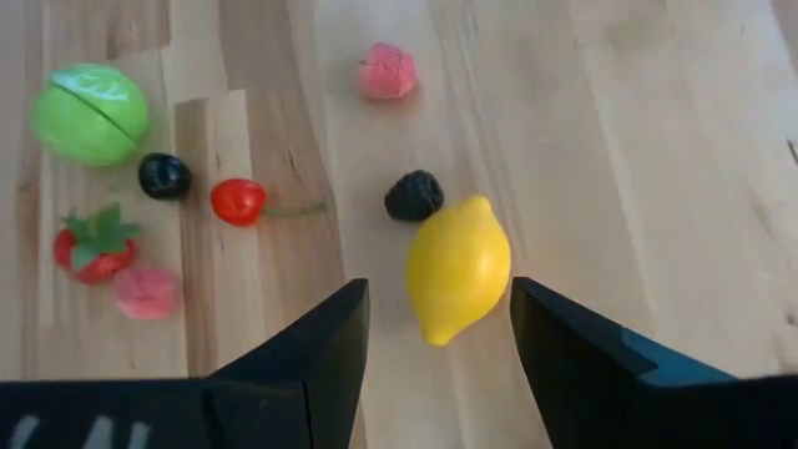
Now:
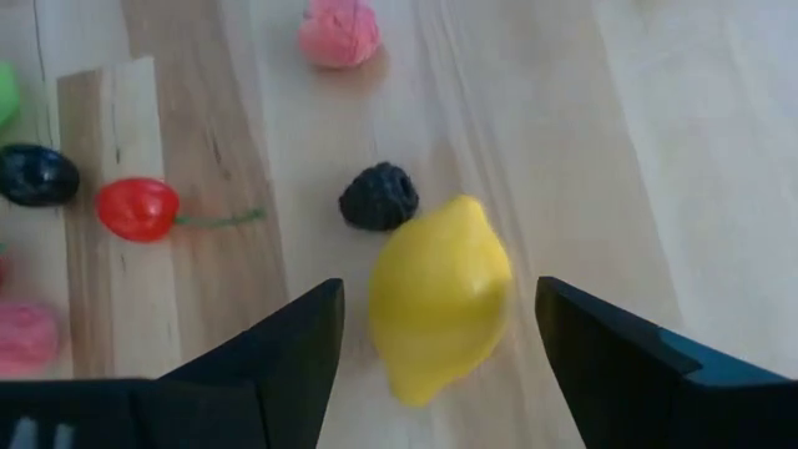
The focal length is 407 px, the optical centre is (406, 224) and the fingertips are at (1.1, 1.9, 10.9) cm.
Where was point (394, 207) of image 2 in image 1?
[426, 203]
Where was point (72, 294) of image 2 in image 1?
[184, 265]
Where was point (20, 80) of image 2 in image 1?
[149, 105]
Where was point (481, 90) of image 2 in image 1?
[494, 116]
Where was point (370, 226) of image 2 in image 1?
[407, 217]
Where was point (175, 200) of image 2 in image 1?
[263, 195]
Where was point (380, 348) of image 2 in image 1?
[415, 303]
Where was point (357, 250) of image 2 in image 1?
[396, 235]
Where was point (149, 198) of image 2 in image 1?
[246, 194]
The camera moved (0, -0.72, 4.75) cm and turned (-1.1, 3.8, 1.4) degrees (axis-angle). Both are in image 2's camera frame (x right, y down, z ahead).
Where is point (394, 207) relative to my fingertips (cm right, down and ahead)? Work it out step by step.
Same point in image 1: (426, 203)
Lens distortion: small
Without the rotation = (426, 203) rotated by (1.1, -3.8, -1.4) degrees = (398, 195)
Disparity in y = 195 - 207 = -12 px
Pixels from centre = 195 - 224 = -29 px
Depth = (focal length * move down - pixels from centre * move ahead) / disparity = (407 * (-0.72) - (-29) * 4.75) / (-12) = (-293.04 - (-137.75)) / (-12) = -155.29 / (-12) = 12.9 cm
Right of the camera = (x - centre x) * depth / focal length = (394 - 406) * 12.9 / 407 = -0.4 cm
Down from the camera = (y - centre y) * depth / focal length = (207 - 224) * 12.9 / 407 = -0.5 cm
From the fingertips = (right, down, depth) - fingertips = (-0.4, -0.5, 12.9) - (1.1, 1.9, 10.9) = (-1.5, -2.4, 2.0) cm
Between the fingers? no
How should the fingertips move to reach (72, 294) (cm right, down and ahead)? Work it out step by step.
Same point in image 1: (184, 265)
Lens distortion: small
Without the rotation = (184, 265) rotated by (1.1, -3.8, -1.4) degrees = (149, 265)
Disparity in x = 149 - 72 = 77 px
Pixels from centre = 149 - 406 = -257 px
Depth = (focal length * move right - pixels from centre * move ahead) / disparity = (407 * 0 - (-257) * 4.75) / 77 = (0 - (-1220.75)) / 77 = 1220.75 / 77 = 15.9 cm
Right of the camera ≈ -13.2 cm
Down from the camera ≈ 2.8 cm
From the fingertips = (right, down, depth) - fingertips = (-13.2, 2.8, 15.9) - (1.1, 1.9, 10.9) = (-14.3, 0.9, 5.0) cm
Between the fingers? no
